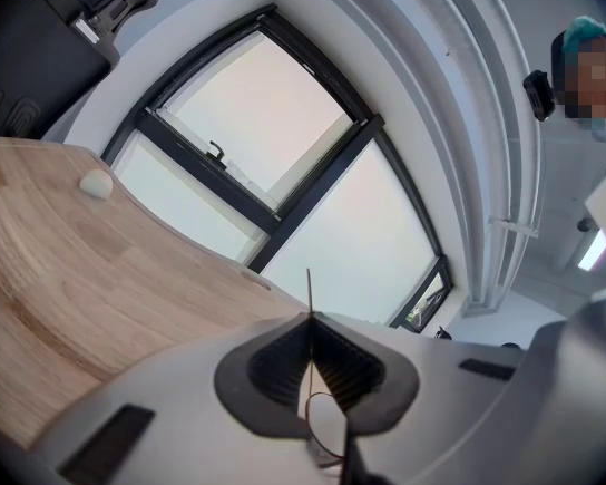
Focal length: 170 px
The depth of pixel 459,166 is 82cm.
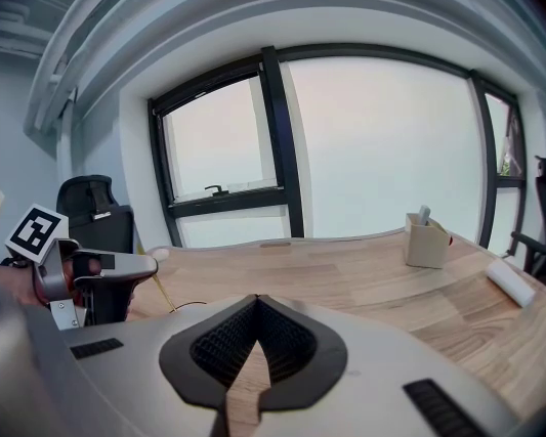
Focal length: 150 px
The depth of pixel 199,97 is 76cm.
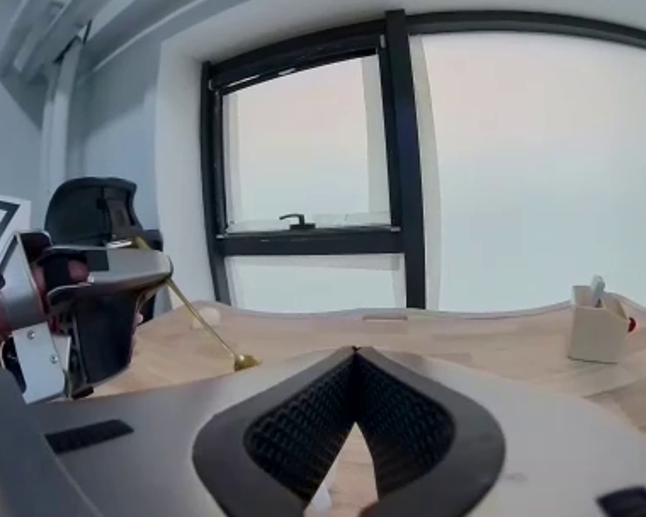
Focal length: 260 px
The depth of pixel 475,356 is 42cm.
